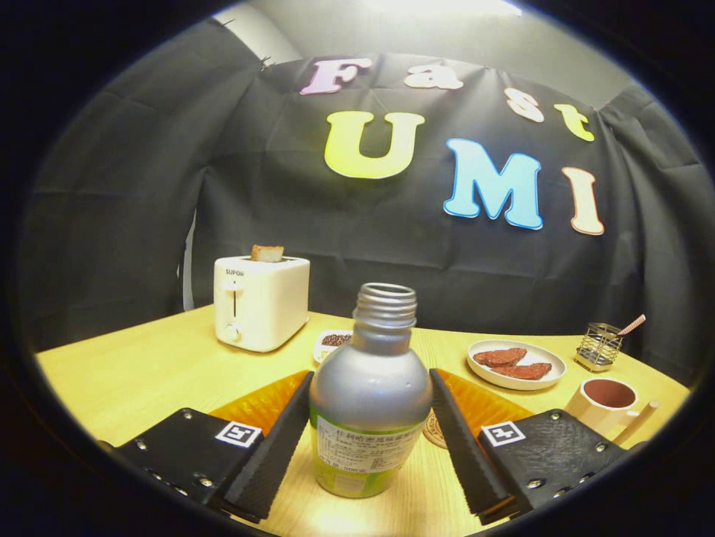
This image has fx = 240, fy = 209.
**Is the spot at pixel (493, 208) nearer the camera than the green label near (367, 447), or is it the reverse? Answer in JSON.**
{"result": "green label near (367, 447)"}

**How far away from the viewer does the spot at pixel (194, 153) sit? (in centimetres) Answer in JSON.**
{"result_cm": 64.4}

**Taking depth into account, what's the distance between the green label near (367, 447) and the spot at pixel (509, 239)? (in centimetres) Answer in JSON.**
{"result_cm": 70.0}

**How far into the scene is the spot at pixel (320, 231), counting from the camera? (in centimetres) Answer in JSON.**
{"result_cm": 67.4}

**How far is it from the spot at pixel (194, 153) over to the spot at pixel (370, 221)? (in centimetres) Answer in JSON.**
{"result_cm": 72.5}

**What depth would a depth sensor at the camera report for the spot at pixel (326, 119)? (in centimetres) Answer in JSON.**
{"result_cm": 66.9}

